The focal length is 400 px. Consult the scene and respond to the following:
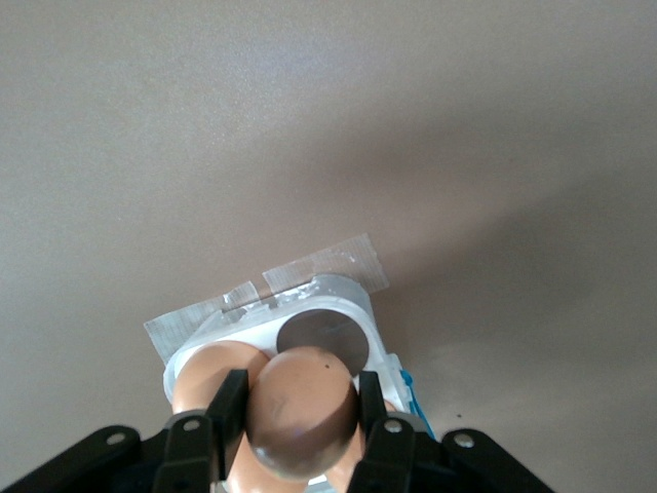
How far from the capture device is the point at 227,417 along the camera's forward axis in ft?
0.415

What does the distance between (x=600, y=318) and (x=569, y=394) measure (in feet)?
0.148

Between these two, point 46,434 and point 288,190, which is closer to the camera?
point 288,190

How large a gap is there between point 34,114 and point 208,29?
0.094m

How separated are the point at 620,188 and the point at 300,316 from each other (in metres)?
0.155

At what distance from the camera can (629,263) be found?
186 mm

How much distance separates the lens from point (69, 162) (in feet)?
0.626

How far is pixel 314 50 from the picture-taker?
0.555ft

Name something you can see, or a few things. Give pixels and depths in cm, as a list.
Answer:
- egg [303,411]: 13.4 cm

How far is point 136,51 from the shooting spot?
17.5 centimetres

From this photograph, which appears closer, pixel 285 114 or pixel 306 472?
pixel 306 472

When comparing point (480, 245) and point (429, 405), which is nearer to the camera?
point (480, 245)

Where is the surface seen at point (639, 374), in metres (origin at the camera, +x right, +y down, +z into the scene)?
(0.158, 0.065, 0.202)

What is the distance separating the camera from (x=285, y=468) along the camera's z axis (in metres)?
0.131

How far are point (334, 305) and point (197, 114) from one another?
107mm

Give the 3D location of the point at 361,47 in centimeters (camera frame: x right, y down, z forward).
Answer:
(1.3, -8.5, 16.7)

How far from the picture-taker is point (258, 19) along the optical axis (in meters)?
0.168

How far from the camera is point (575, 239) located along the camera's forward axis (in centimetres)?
18.5
